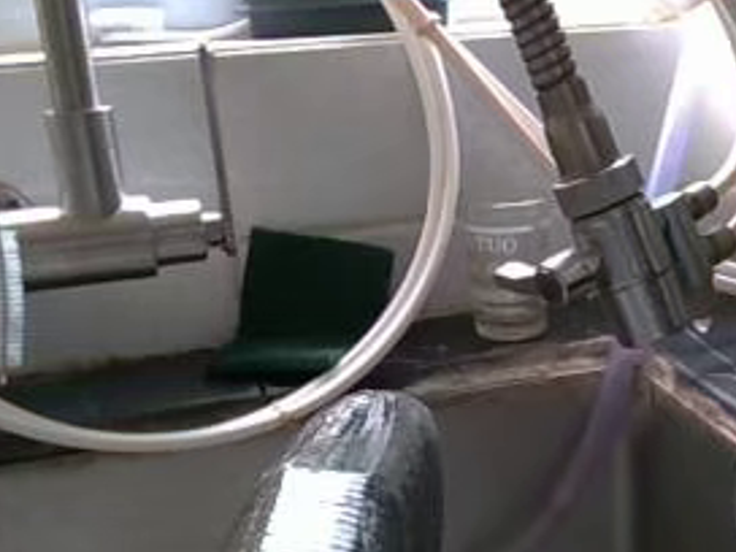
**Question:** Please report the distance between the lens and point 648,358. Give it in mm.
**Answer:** 431 mm

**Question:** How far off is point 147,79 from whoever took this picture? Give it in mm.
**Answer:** 437 mm

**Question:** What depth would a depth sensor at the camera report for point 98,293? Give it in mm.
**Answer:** 453 mm

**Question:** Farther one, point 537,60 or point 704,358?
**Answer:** point 704,358

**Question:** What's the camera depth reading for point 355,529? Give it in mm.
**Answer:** 71 mm

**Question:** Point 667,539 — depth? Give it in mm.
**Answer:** 423 mm

